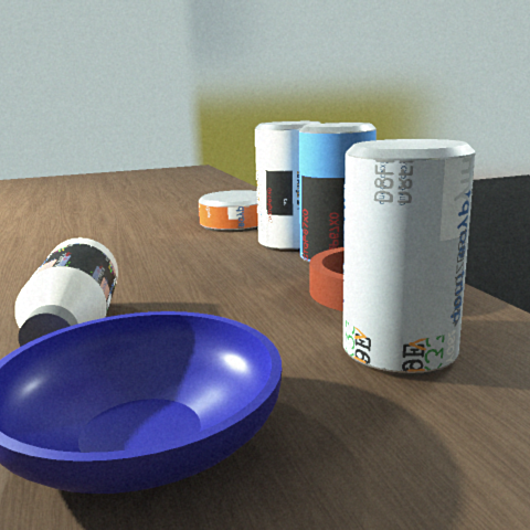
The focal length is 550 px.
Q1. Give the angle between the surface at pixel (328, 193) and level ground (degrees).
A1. 90 degrees

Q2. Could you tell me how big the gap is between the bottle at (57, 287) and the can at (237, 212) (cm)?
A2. 22.3 centimeters

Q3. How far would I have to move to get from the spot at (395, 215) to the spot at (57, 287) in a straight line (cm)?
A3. 19.4 centimeters

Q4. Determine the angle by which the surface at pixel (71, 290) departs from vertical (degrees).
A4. 49 degrees

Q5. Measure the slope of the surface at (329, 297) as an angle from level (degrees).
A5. 90 degrees

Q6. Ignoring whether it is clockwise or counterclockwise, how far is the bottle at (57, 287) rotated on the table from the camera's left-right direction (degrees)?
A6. 81 degrees

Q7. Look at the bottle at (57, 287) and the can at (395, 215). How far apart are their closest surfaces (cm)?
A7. 14.6 centimeters

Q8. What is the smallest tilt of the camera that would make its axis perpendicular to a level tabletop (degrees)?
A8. 73 degrees

